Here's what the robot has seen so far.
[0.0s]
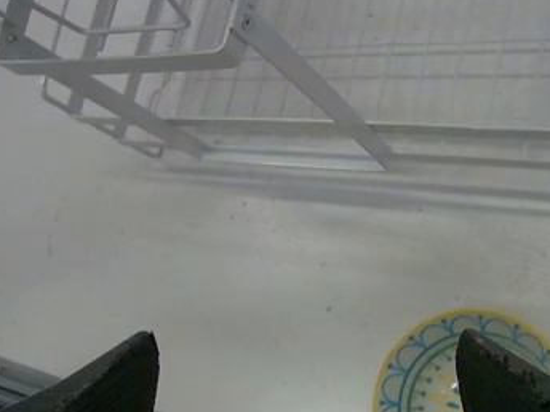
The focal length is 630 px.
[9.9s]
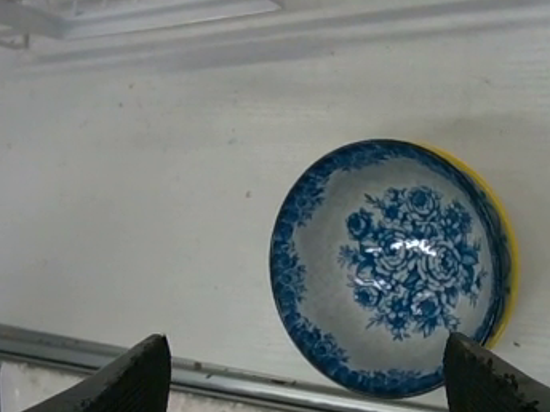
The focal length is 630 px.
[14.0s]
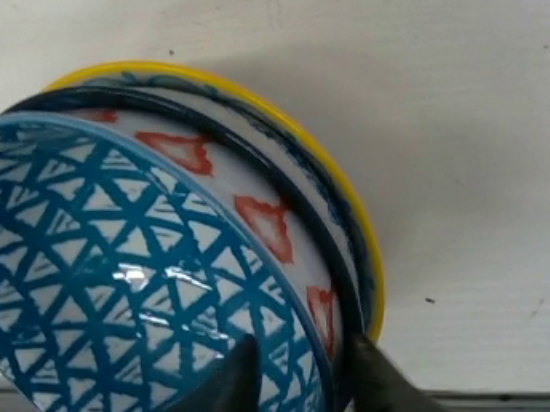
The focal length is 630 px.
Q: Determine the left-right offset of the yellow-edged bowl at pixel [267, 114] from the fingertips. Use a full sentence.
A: The TCP must translate sideways to align with the yellow-edged bowl at pixel [267, 114], by 0.9 centimeters to the left.
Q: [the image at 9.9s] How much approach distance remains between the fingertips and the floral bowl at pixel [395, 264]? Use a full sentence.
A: The floral bowl at pixel [395, 264] lies ahead of the gripper tips, along the gripper axis, by 12.3 centimeters.
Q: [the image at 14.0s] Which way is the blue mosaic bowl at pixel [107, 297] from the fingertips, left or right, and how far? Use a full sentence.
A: In the left-right direction, the blue mosaic bowl at pixel [107, 297] is displaced from the claw by 6.5 centimeters to the left.
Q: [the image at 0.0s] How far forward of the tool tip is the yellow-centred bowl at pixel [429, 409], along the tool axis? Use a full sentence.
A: Along the gripper's pointing direction, the yellow-centred bowl at pixel [429, 409] lies ahead of the fingertips by 10.1 centimeters.
